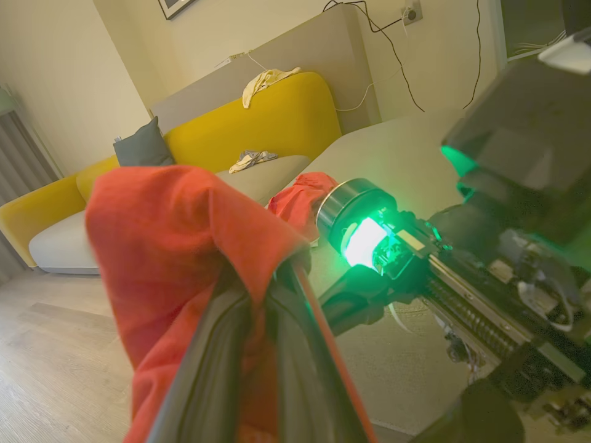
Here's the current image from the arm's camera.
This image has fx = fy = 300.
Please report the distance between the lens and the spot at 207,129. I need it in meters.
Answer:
About 1.627m from the camera.
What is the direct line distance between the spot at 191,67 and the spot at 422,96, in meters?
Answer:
Somewhere around 1.582m.
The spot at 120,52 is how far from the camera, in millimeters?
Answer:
Roughly 1997mm.
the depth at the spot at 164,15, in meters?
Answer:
Estimated at 1.991m.
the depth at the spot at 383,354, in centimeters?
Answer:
It's about 42.0cm away.
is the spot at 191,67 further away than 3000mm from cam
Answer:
No
